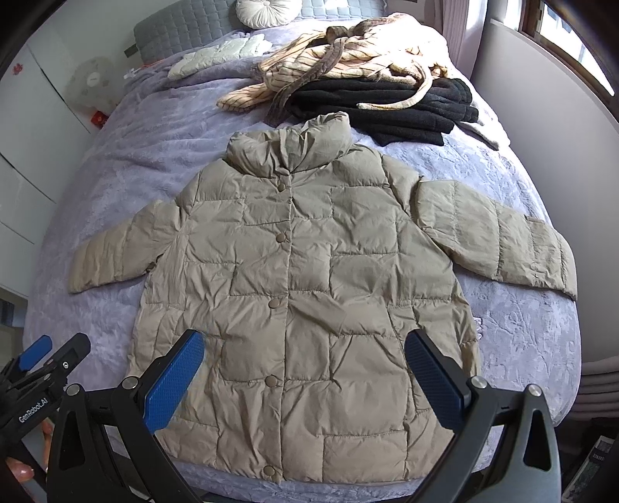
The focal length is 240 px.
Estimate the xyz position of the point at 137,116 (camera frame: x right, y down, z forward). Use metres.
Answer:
(-0.835, -0.733, 0.796)

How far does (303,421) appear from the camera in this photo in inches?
9.32

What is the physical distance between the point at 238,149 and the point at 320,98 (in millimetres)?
225

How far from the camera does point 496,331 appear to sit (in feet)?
0.934

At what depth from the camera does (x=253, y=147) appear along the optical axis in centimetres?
40.9

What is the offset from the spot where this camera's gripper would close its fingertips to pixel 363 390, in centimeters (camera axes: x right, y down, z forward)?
(6.9, 11.5, 12.1)

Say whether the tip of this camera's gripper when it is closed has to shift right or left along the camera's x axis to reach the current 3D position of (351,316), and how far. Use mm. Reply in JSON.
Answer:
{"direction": "right", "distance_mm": 58}

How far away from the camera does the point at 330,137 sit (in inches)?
15.01

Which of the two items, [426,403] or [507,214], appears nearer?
[426,403]

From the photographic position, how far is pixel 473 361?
24.7cm

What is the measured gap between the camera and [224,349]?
0.977 feet

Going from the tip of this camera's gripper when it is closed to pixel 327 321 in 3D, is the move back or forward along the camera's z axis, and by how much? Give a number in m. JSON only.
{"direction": "forward", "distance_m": 0.170}

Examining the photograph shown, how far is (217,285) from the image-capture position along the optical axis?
35.3 centimetres

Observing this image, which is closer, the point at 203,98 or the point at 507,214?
the point at 507,214

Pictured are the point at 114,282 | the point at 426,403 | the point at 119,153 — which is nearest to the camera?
the point at 426,403

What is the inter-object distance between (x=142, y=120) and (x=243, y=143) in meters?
0.823

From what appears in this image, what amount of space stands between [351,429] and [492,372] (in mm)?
249

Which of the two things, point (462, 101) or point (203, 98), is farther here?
point (203, 98)

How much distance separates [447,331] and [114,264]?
65.4 centimetres

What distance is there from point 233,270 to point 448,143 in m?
0.543

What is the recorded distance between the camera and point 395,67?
16.35 inches

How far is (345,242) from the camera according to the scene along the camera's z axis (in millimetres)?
357

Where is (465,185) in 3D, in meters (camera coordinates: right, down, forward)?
(0.309, -0.149, 0.365)

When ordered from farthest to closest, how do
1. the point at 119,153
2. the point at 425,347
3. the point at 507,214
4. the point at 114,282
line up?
the point at 119,153, the point at 114,282, the point at 507,214, the point at 425,347

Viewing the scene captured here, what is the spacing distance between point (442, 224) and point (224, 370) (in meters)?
0.398

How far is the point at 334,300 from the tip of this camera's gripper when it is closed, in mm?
193

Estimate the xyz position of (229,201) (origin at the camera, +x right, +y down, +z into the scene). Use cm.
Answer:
(-14.1, -11.6, 42.3)
